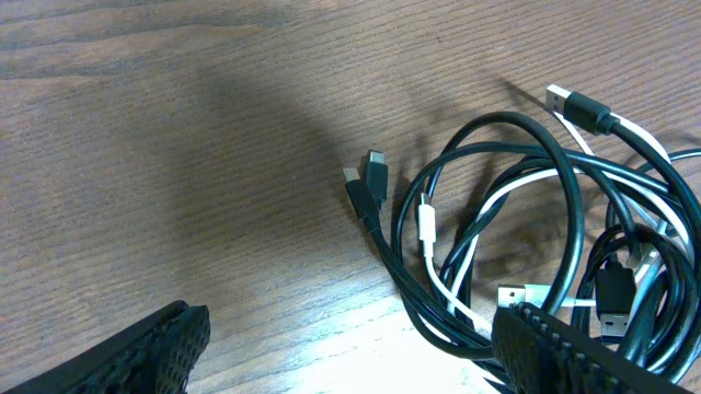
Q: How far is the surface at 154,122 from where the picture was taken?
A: roughly 18.2 cm
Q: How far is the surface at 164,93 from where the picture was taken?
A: roughly 18.4 cm
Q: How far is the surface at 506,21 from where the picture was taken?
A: roughly 21.6 cm
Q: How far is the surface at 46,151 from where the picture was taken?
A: roughly 17.3 cm
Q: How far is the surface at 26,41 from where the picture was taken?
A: roughly 17.8 cm
